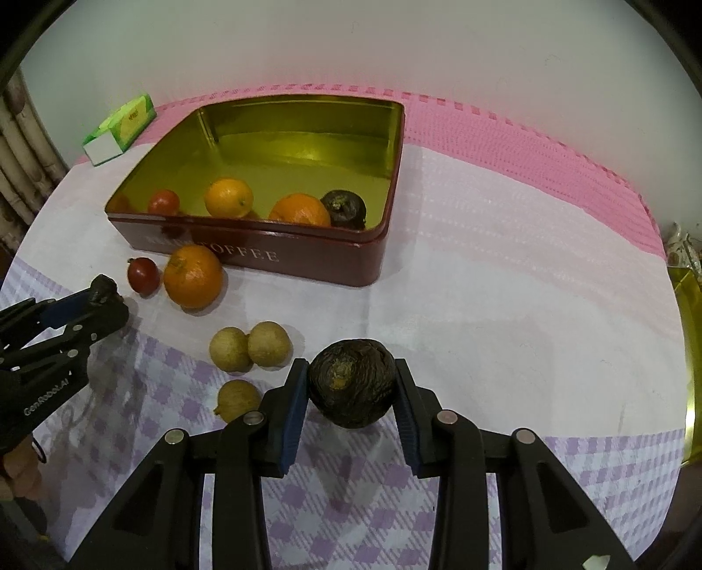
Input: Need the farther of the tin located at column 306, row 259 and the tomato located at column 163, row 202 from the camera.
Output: the tomato
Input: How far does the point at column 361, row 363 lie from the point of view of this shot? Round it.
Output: approximately 0.11 m
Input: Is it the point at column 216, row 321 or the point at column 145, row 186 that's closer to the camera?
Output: the point at column 216, row 321
